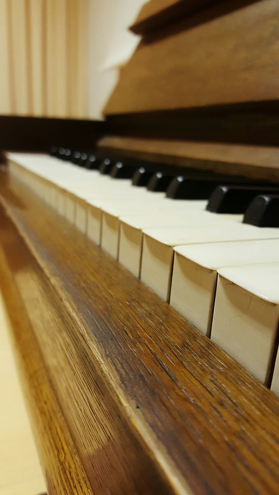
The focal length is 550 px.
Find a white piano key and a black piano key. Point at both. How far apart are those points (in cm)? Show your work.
White piano key: pixel (158, 221), depth ~ 24.6 cm
Black piano key: pixel (191, 188), depth ~ 30.8 cm
Gap in the image plane ~ 3.0 cm
Depth gap = 30.8 - 24.6 = 6.2 cm
Total distance = sqrt(gap in the image plane**2 + depth gap**2) = sqrt(3.0**2 + 6.2**2) = 6.9 cm
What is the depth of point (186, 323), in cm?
20.5
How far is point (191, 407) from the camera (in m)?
0.170
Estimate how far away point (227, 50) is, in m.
0.349
